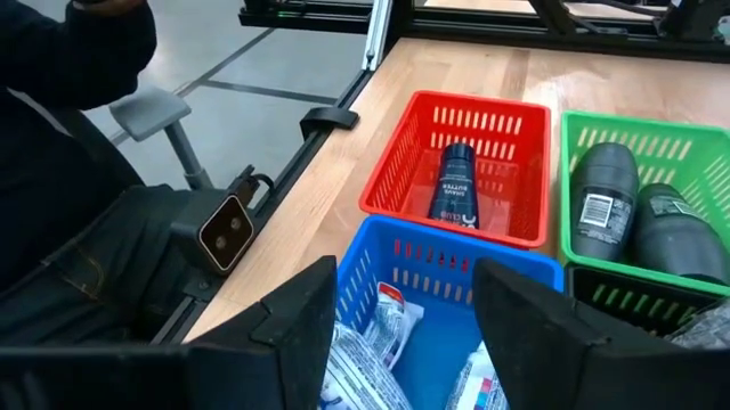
Q: To find the red tray seen at (500, 125) in a copy of this photo rotated 180 degrees, should you look on the left or right?
A: left
Q: If only the right half of the picture were blacked out, would the red tray seen at (500, 125) be mostly blacked out too?
A: yes
